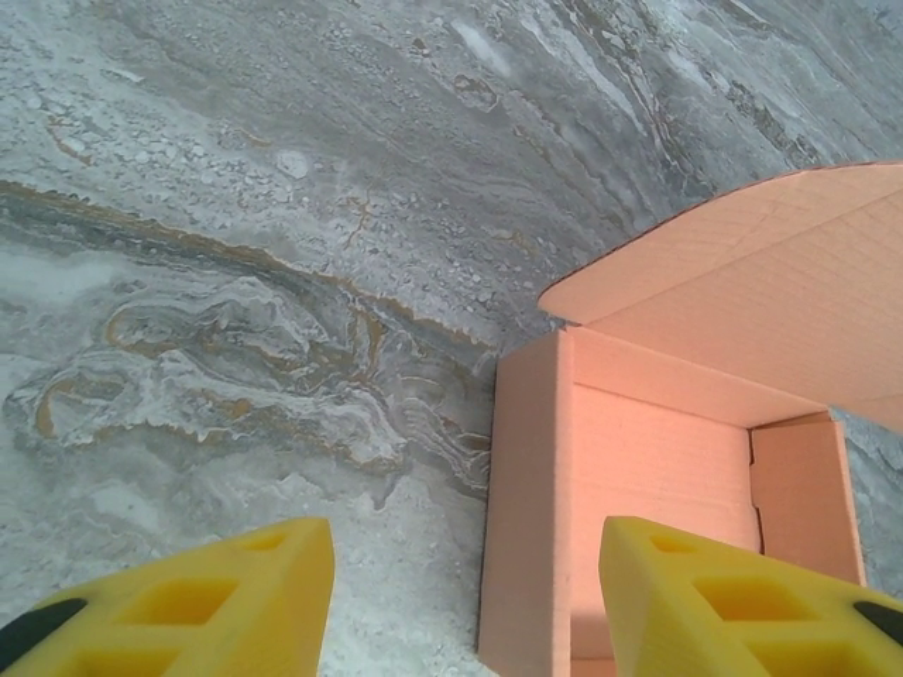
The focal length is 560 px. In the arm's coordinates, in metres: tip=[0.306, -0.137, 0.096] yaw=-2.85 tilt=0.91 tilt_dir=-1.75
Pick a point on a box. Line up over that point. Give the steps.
Box: pixel (672, 409)
Spot straight below the gripper: (324, 541)
Error right in the picture ≈ 0.151 m
Error up in the picture ≈ 0.055 m
Picture right, in the arm's axes = (cos(yaw), sin(yaw)) = (cos(-2.85), sin(-2.85)) = (-0.958, -0.287)
Picture up, in the arm's axes = (-sin(yaw), cos(yaw)) = (0.287, -0.958)
Move = error right · picture right + error up · picture up = 0.151 · (-0.958, -0.287) + 0.055 · (0.287, -0.958) = (-0.129, -0.096) m
New position = tip + move = (0.306, -0.137) + (-0.129, -0.096) = (0.177, -0.233) m
Distance to move = √((-0.129)² + (-0.096)²) = 0.161 m
Lined up before the move (within 0.02 m)? 0.161 ≥ 0.02, so no
